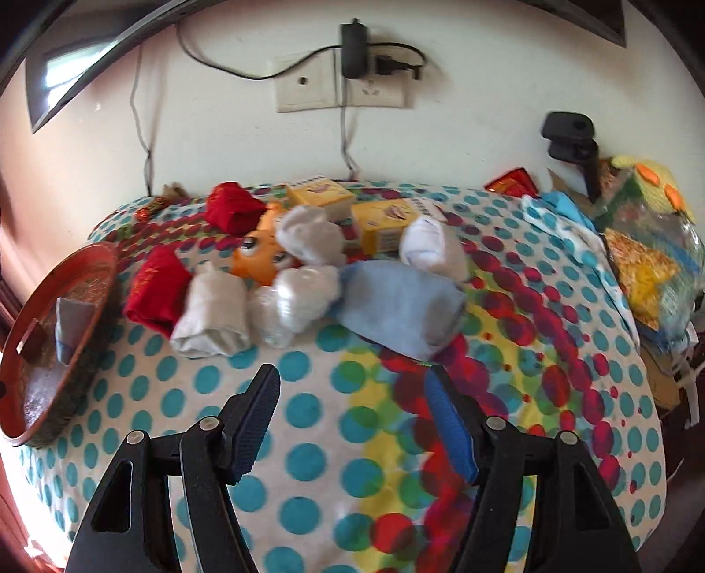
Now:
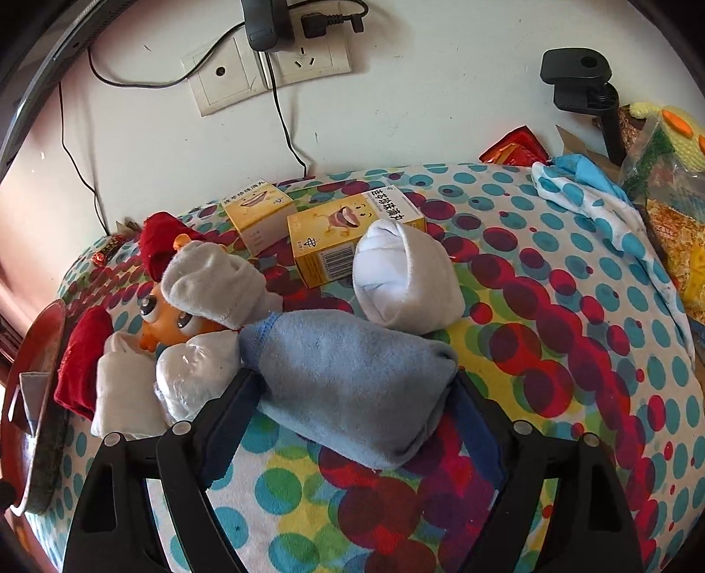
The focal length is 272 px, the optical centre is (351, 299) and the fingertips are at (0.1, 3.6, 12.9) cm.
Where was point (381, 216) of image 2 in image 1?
[419, 215]
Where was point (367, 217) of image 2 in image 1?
[411, 214]
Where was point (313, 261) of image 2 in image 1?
[374, 236]
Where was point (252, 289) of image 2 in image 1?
[337, 244]
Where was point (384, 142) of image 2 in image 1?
[416, 163]
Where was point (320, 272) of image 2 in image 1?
[376, 244]
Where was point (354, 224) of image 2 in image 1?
[402, 217]
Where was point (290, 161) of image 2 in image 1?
[340, 165]
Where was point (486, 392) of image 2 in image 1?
[480, 324]
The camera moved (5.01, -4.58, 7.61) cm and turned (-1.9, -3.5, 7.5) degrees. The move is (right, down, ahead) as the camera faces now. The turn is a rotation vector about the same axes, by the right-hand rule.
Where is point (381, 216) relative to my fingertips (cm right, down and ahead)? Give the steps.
Same point in image 1: (419, 215)
Lens distortion: too large to triangulate
Depth ~ 16.6 cm
Right of the camera ~ 1.9 cm
Down from the camera ~ -5.3 cm
Offset = (right, down, depth) - fingertips = (1.9, -5.3, 16.6) - (0.1, 3.6, 12.9) = (1.8, -8.9, 3.7) cm
Between the fingers? no
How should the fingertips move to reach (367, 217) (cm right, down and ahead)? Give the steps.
Same point in image 1: (411, 214)
Lens distortion: small
With the camera's turn undone = (411, 214) rotated by (1.9, 3.5, -7.5) degrees = (417, 194)
Shift in x = 417 - 367 = 50 px
Pixels from centre = 417 - 351 = 66 px
Depth = (focal length * move right - pixels from centre * move ahead) / shift = (272 * 5.01 - 66 * 7.61) / 50 = (1362.72 - 502.26) / 50 = 860.46 / 50 = 17.2 cm
Right of the camera ~ 1.1 cm
Down from the camera ~ -5.4 cm
Offset = (right, down, depth) - fingertips = (1.1, -5.4, 17.2) - (0.1, 3.6, 12.9) = (1.0, -9.0, 4.3) cm
Between the fingers? no
